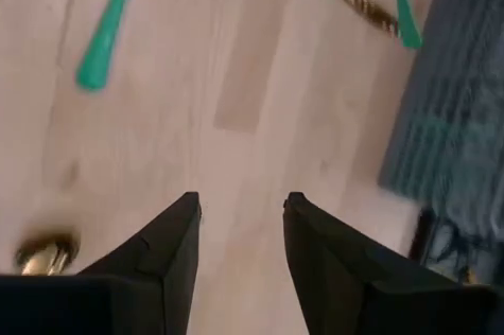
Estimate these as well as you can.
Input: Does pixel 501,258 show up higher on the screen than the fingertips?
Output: no
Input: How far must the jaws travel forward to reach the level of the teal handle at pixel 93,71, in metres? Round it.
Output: 0.17
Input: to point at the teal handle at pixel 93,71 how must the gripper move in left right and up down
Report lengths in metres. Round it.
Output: left by 0.10 and up by 0.02
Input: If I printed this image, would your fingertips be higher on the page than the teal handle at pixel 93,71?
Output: no
